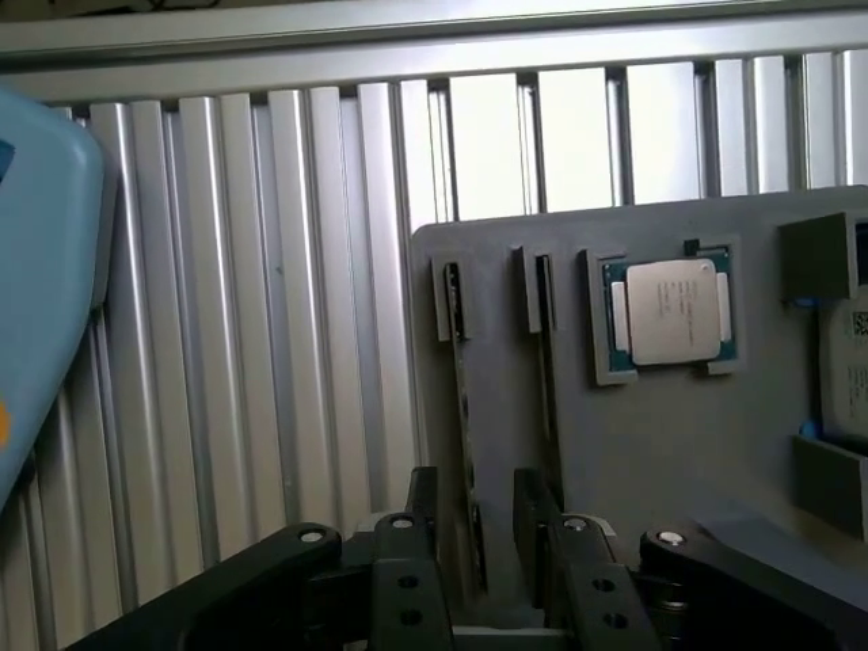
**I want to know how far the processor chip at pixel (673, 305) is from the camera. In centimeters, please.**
21.9 cm

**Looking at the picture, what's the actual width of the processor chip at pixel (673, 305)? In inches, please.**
1.5 in

